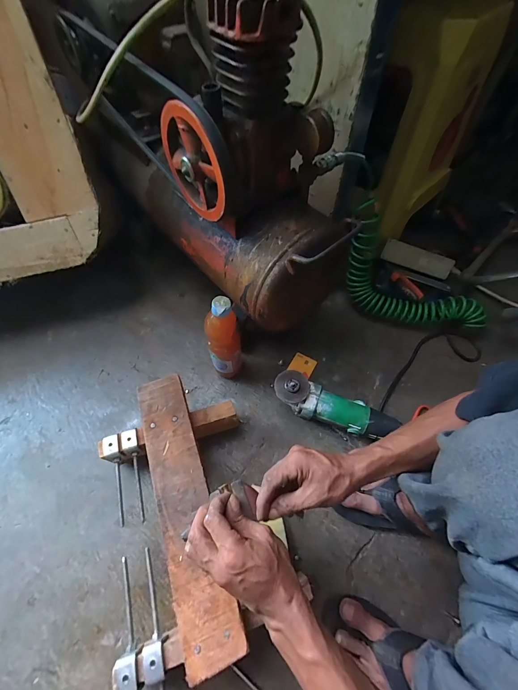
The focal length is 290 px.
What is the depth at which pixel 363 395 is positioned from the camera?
664mm

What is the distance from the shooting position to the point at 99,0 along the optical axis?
1.471 feet

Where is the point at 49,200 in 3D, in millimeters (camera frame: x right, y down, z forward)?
(-413, -286, 578)

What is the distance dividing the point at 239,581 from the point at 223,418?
27.0 cm

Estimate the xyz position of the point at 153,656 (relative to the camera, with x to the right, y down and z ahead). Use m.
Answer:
(-0.138, 0.408, 0.382)

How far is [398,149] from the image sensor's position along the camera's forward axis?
3.151 ft

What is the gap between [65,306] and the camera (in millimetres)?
759

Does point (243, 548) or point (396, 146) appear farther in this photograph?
point (396, 146)

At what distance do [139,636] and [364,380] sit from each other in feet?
2.012

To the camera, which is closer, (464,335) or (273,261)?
(273,261)

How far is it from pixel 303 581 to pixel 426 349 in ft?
1.871

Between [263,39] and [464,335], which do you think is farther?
[464,335]

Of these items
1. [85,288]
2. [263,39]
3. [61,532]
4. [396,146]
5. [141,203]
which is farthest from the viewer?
[396,146]

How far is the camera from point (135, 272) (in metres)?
0.809

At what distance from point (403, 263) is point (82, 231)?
2.572ft

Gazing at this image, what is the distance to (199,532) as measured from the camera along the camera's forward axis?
33.2cm

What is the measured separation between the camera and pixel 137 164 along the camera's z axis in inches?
24.91

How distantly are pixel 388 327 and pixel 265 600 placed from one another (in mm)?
646

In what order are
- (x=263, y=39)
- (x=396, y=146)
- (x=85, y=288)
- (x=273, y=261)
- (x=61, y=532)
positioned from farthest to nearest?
1. (x=396, y=146)
2. (x=85, y=288)
3. (x=61, y=532)
4. (x=273, y=261)
5. (x=263, y=39)

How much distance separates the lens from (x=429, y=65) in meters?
0.624

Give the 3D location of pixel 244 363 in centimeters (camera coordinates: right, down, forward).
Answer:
(-3.4, 4.3, 69.0)

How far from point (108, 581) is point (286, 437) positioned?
0.389 metres

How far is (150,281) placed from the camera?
81.5 centimetres
